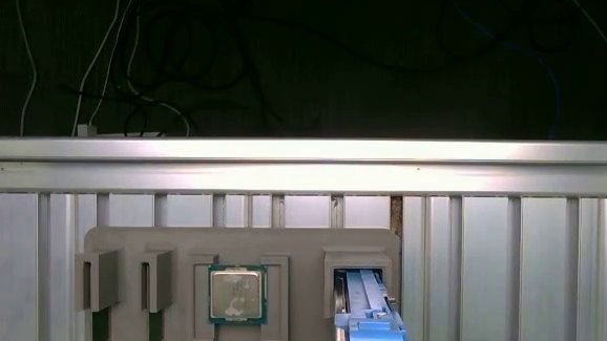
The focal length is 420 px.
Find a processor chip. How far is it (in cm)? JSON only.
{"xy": [237, 295], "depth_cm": 25.9}
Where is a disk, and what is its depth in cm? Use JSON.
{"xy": [361, 295], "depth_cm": 18.9}
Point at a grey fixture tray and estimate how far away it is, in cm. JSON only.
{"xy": [304, 254], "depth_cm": 27.1}
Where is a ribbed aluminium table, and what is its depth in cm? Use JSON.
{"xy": [524, 284], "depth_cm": 28.0}
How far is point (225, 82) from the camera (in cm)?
111.4
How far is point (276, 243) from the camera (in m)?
0.271
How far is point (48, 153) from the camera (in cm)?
27.8
